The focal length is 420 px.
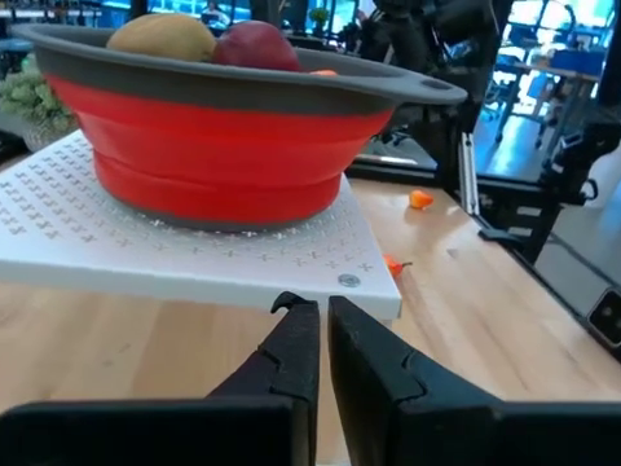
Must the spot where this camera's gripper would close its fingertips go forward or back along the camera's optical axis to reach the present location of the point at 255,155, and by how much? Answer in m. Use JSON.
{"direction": "forward", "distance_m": 0.058}

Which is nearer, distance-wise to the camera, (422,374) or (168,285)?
(422,374)

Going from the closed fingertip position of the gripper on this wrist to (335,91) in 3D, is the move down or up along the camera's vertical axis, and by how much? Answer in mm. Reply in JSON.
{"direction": "up", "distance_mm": 72}

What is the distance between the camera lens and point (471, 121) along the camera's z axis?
749mm

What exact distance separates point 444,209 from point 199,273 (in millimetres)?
603

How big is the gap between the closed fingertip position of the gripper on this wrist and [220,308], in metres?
0.281

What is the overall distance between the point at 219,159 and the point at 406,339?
0.915 ft

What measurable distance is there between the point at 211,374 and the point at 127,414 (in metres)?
0.290

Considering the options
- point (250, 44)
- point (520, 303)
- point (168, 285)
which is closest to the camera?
point (168, 285)

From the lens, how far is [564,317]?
0.461 meters

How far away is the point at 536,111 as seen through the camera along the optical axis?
508.6cm

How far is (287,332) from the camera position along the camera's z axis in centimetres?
8.3

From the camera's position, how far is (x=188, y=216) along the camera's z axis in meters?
0.198

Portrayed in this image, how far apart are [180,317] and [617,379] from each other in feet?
1.261

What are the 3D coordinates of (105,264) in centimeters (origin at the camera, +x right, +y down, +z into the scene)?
(-8.9, 1.4, 17.5)

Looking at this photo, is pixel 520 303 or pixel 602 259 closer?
pixel 520 303

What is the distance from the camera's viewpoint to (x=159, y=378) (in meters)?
0.292

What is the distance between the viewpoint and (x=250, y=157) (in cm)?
16.8

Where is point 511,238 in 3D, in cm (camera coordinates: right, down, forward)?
(28.6, 0.9, 61.9)

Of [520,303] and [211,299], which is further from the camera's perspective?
[520,303]

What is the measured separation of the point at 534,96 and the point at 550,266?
3.114 meters

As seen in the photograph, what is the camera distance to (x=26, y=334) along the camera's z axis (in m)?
0.307

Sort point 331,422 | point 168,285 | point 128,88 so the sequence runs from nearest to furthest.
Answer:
1. point 128,88
2. point 168,285
3. point 331,422

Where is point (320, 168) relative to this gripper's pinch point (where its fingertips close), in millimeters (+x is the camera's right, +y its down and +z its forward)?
(1, -48, 77)

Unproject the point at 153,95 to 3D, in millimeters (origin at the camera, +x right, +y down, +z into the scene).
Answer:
(-57, -50, 148)

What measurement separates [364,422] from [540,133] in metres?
5.872

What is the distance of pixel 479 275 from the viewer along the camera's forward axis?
0.520 m
